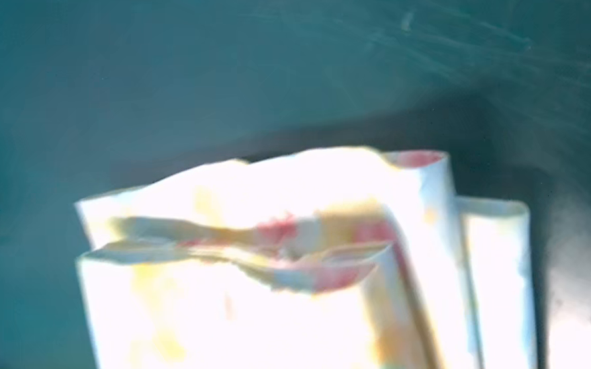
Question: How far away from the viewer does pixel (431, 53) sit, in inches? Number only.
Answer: 5

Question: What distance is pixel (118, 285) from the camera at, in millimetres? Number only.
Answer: 236

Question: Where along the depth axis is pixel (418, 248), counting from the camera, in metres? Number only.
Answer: 0.12

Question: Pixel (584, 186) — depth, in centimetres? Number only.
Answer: 11

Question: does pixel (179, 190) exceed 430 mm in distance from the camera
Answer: Nope

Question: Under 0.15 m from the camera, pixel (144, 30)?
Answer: Nope

